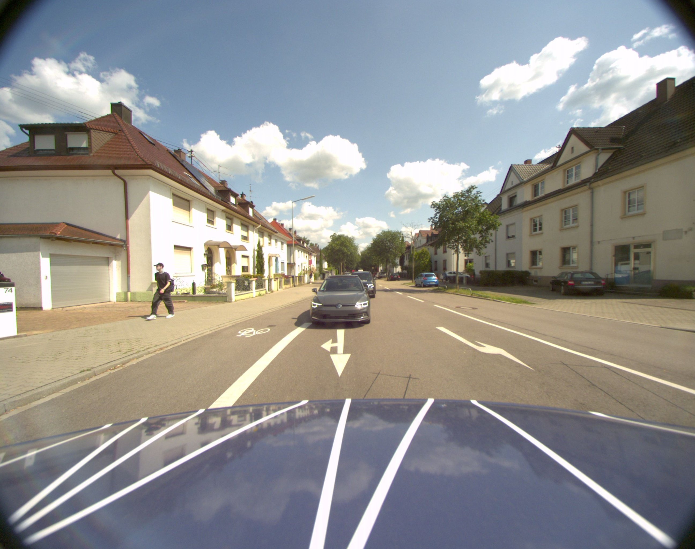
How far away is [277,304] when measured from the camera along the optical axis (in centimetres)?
1254

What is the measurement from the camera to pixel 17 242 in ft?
28.9

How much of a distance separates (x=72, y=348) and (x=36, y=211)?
469 inches

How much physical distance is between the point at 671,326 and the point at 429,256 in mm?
34341

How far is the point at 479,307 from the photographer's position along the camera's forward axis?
1158 centimetres

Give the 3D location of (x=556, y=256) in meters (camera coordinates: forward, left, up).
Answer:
(19.46, -16.59, 1.68)

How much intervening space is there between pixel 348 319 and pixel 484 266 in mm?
29122

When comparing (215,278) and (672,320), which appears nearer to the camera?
(672,320)

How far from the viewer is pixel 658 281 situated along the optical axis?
42.8 ft

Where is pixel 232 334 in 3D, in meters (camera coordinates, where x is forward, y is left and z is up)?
(6.83, 3.27, -1.60)

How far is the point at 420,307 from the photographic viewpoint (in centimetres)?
1126

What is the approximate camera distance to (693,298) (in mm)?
11464

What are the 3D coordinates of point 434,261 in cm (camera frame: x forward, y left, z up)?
(4866, -1701, 310)

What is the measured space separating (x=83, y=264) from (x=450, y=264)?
4136 cm

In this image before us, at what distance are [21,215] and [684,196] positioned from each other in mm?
32016

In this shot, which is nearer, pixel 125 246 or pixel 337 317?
pixel 337 317

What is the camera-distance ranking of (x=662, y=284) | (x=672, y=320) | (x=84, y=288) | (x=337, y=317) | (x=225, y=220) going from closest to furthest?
(x=337, y=317), (x=672, y=320), (x=84, y=288), (x=662, y=284), (x=225, y=220)

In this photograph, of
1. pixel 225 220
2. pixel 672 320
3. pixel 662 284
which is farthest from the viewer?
pixel 225 220

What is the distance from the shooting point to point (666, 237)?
12.7 metres

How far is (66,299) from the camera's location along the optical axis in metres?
9.85

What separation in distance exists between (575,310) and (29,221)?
83.3 feet

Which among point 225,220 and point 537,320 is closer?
point 537,320

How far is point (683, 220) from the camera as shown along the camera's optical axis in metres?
12.0
